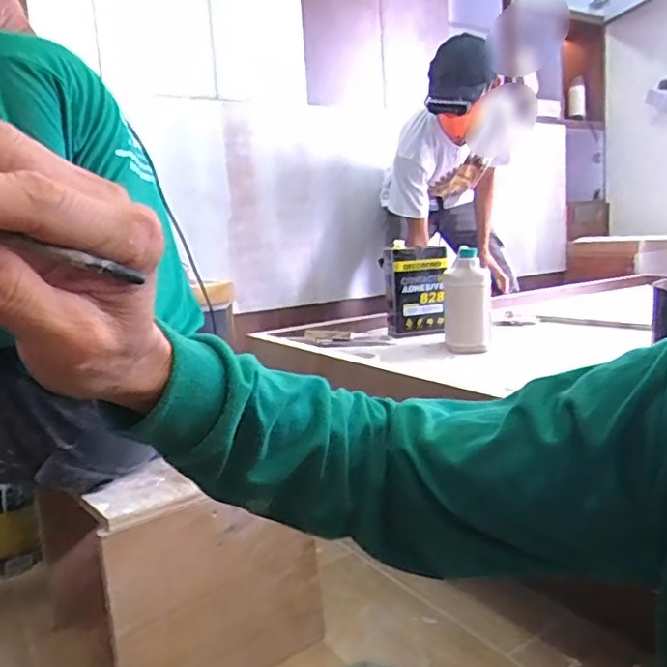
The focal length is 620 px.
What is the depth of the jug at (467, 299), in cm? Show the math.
Opposite edges: (465, 246), (468, 353)
Actual size ≈ 25.9 cm
Size in pixels = √((468 − 465)² + (353 − 246)²) = 107 px
Distance = focal length × actual size / size in pixels = 620 × 25.9 / 107 = 150.1 cm
